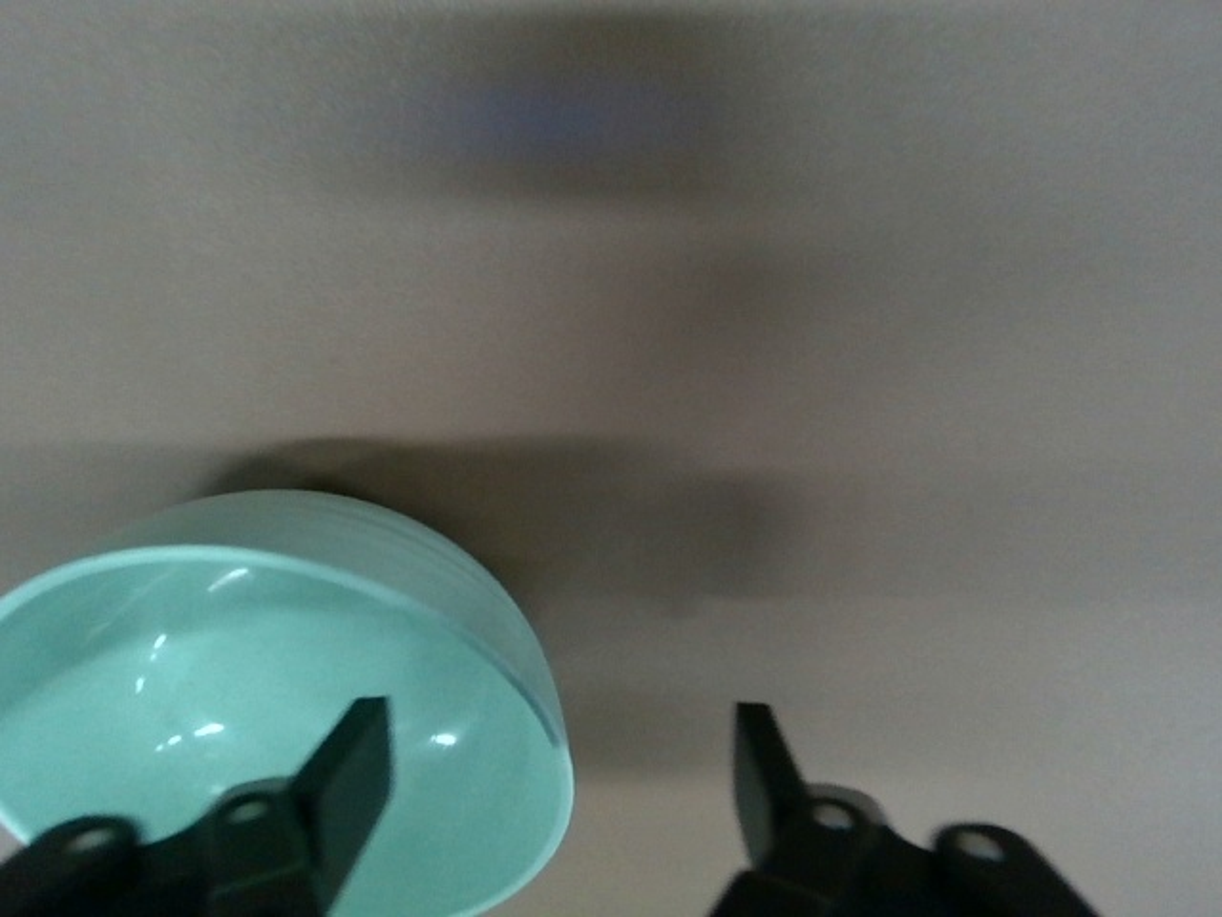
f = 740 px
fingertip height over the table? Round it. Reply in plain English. The tool tip's height over the table is 5 centimetres.
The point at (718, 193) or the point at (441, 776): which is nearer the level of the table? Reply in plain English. The one that's lower is the point at (718, 193).
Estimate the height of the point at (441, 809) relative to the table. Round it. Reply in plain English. Relative to the table, the height of the point at (441, 809) is 3 centimetres.
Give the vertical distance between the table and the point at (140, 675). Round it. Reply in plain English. The point at (140, 675) is 2 centimetres above the table.
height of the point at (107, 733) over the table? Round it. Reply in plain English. Measured up from the table, the point at (107, 733) is at 4 centimetres.
